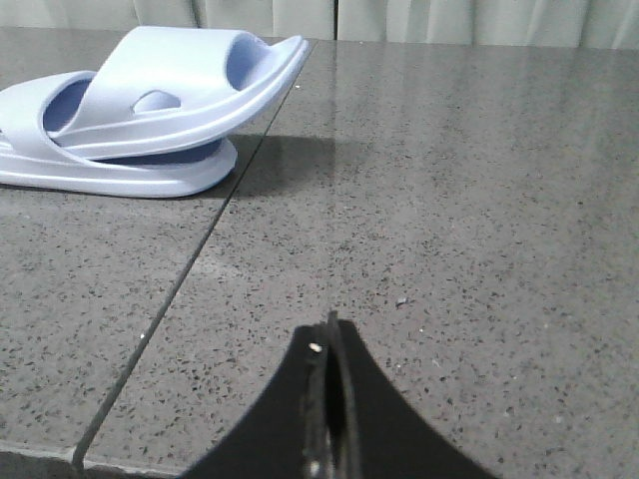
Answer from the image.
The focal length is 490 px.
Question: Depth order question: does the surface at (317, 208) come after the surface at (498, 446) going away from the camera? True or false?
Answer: true

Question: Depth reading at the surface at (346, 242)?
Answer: Depth: 29.4 centimeters.

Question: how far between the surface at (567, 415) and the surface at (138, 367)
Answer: About 18.0 centimeters, straight-line.

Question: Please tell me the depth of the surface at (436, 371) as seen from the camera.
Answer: 21.5 centimeters from the camera.

